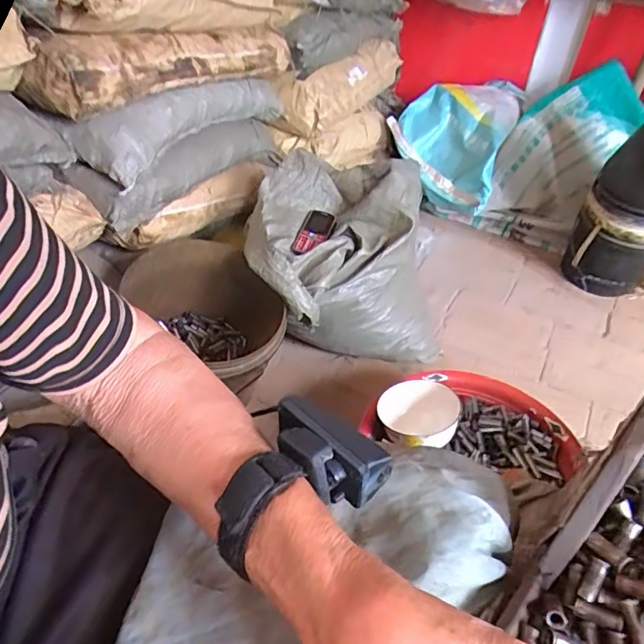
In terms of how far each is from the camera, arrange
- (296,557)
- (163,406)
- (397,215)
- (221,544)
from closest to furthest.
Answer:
(296,557) < (221,544) < (163,406) < (397,215)

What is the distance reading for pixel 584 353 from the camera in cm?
113.0

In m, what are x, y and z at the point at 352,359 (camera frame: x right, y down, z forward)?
(0.066, 0.081, 1.093)

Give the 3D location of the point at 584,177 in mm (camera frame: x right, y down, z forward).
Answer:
(775, -425, 1494)

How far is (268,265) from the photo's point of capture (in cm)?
81.8

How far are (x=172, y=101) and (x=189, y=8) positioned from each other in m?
0.144

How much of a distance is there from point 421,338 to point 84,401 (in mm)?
819

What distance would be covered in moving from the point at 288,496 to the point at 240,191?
36.39 inches

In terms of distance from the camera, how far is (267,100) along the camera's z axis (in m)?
1.095

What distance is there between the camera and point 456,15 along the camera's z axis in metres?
1.228

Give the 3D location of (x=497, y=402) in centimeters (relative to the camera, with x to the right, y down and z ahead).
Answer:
(31.3, 14.3, 90.3)

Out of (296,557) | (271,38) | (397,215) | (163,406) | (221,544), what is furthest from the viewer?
(271,38)

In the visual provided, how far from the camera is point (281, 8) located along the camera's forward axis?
1004 mm

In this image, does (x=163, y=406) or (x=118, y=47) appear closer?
(x=163, y=406)

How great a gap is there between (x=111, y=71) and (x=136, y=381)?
0.640 metres

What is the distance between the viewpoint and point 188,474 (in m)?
0.281

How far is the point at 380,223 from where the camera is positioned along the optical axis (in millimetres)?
941

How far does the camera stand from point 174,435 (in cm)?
29.2

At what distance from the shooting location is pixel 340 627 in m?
0.197

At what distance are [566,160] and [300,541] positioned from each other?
63.15 inches

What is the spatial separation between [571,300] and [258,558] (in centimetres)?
127.2

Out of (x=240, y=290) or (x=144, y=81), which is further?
(x=240, y=290)
